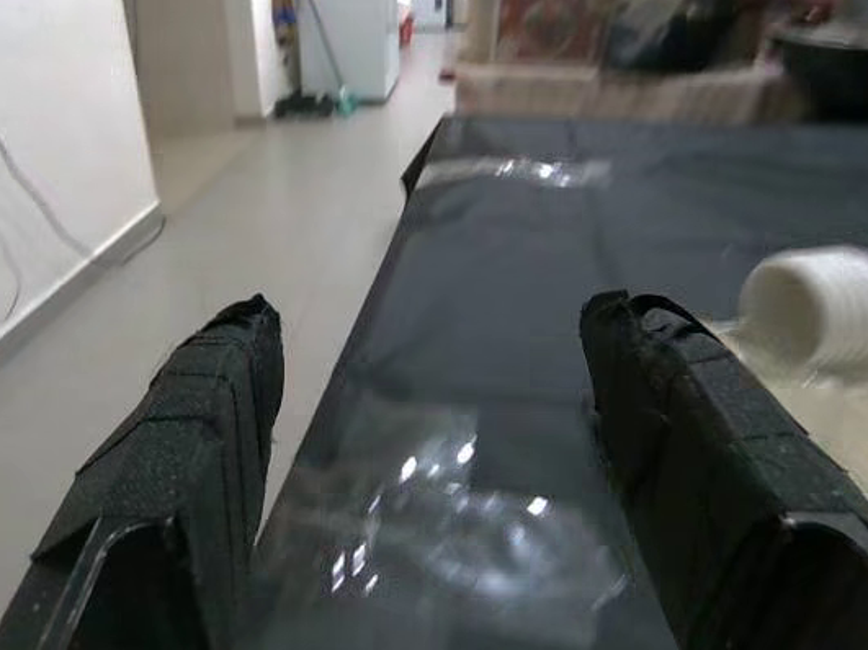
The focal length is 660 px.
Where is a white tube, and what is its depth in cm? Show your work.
Location: (818, 307)
Endpoints: (818, 250), (818, 366)
Size in the image = 366 - 250 = 116 px
Actual size: about 4.8 cm
Depth = focal length * actual size / size in the image = 660 * 4.8 / 116 = 27.3 cm
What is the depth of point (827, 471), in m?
0.062
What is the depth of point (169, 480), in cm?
6.3
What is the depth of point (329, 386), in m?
0.321
